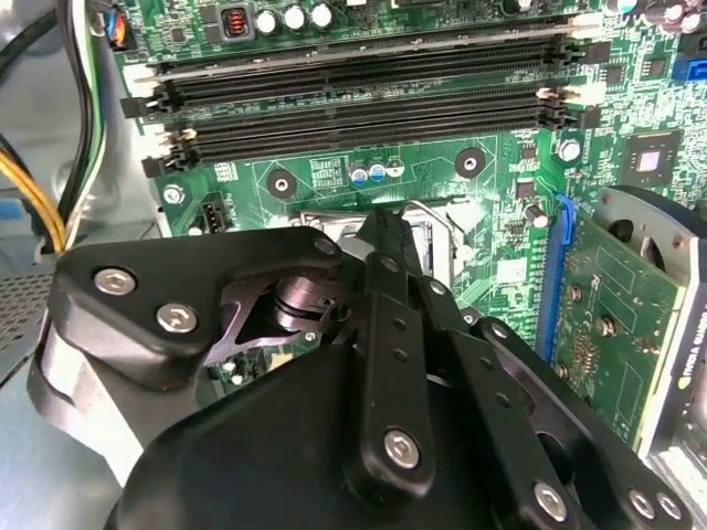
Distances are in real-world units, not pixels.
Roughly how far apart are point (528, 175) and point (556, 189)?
0.55 inches

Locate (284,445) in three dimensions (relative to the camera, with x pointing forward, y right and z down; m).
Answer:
(0.063, -0.010, 0.026)

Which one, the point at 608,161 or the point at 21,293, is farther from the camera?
the point at 608,161

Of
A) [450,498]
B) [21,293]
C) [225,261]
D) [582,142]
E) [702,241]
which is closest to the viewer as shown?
[450,498]

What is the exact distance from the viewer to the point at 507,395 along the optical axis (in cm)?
8.7

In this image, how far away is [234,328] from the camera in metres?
0.102

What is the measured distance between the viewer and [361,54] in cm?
12.6

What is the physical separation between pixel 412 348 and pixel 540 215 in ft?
0.367

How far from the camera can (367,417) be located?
65 mm

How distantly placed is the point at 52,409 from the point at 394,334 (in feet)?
0.212

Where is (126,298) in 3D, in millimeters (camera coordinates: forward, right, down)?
(70, -36, 6)

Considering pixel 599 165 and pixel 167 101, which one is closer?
pixel 167 101

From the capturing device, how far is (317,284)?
11.1 cm

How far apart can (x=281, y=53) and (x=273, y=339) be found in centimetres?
9.9

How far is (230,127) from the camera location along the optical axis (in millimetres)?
159

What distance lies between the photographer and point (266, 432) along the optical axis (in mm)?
64

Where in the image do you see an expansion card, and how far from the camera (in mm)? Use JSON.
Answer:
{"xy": [619, 320], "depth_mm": 147}

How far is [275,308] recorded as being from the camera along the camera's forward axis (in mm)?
113
